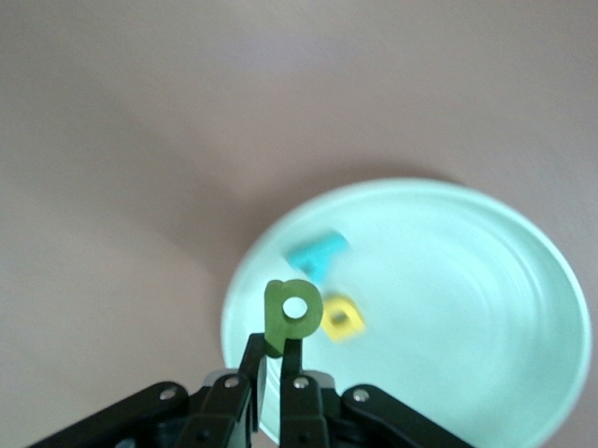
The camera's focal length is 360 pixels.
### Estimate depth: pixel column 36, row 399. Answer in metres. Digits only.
0.277

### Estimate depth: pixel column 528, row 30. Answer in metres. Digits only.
0.171

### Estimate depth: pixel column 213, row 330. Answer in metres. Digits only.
0.241

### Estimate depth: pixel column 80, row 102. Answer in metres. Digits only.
0.205

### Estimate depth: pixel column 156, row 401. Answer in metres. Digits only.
0.106

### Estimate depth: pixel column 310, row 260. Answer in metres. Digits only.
0.205

